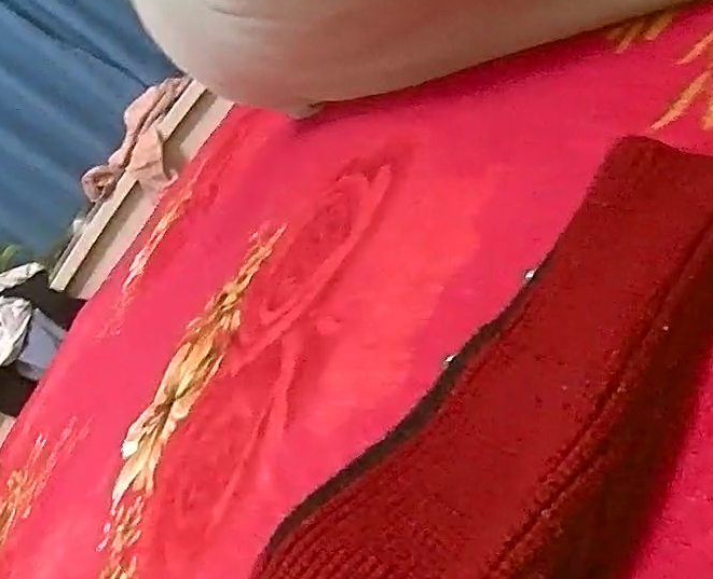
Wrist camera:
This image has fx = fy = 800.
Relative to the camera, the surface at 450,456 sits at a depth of 17.5 centimetres.
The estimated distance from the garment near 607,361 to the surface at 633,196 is 5.7 centimetres.
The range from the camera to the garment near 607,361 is 16.1 centimetres.
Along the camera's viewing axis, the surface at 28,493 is 83.0 centimetres out.
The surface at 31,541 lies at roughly 68.9 centimetres from the camera.
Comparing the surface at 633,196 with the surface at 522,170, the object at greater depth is the surface at 522,170.
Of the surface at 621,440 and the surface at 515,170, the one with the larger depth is the surface at 515,170.
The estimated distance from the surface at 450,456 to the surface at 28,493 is 78.2 centimetres.
